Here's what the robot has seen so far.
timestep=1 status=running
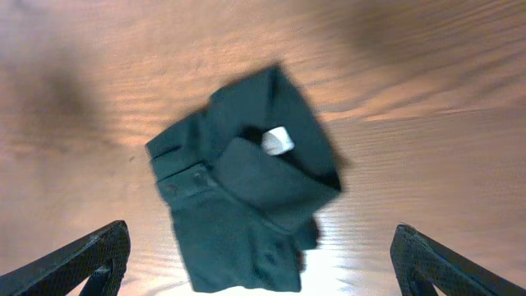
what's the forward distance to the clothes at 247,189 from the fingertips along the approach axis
0.159 m
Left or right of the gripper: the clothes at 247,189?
left
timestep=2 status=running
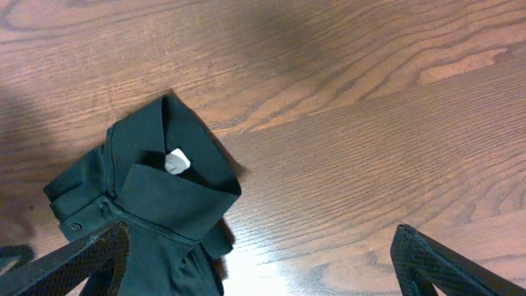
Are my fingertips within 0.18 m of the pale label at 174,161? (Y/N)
N
